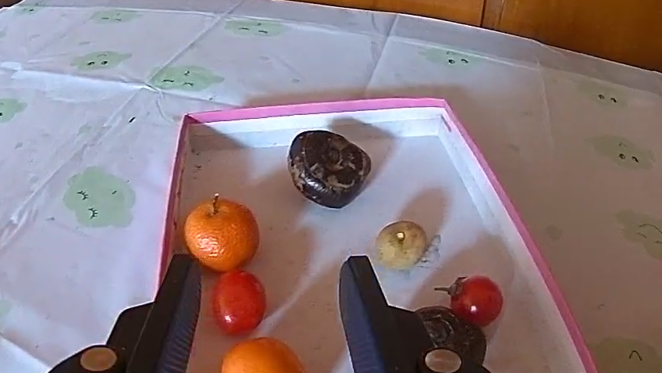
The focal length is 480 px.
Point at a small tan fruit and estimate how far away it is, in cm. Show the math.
Pixel: (403, 243)
Opposite edges: (401, 220), (401, 269)
Apparent span = 269 - 220 = 49 px
Physical span ≈ 2.6 cm
Distance from the camera = focal length × physical span / apparent span = 480 × 2.6 / 49 = 25.5 cm
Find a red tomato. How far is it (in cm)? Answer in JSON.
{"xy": [238, 299], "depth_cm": 21.4}
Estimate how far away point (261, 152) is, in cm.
33.6
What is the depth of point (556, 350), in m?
0.186
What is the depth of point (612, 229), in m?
0.266
